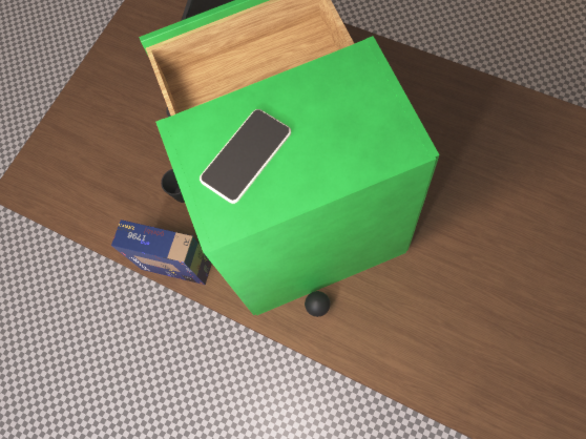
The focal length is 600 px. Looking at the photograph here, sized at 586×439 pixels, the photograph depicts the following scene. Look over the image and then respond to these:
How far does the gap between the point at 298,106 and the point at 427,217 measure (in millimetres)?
572

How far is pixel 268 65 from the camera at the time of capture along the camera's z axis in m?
1.131

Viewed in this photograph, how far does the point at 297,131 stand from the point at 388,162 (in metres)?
0.149

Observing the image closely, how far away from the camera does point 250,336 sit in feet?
7.156

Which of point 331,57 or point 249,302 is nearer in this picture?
point 331,57

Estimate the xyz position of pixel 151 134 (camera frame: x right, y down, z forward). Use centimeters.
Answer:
(-36.3, -21.7, 154.5)

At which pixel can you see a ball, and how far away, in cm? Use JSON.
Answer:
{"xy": [317, 304], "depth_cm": 130.6}

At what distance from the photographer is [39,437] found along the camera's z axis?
2127mm

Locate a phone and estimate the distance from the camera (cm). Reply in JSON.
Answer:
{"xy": [245, 155], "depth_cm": 92.8}

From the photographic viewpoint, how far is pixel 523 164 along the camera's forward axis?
1.432 m

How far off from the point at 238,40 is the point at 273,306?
576mm

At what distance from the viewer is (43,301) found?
229.2cm

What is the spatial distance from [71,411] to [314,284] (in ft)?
4.248

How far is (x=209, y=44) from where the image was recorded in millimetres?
1110

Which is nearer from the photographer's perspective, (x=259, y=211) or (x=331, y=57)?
(x=259, y=211)

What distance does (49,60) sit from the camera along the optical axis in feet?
8.742

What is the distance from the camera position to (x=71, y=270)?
2.325 meters

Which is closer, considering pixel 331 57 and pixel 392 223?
pixel 331 57

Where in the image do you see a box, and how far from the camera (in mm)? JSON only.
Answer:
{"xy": [162, 251], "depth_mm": 1227}

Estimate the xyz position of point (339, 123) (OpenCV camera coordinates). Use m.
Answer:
(0.073, -0.151, 0.942)
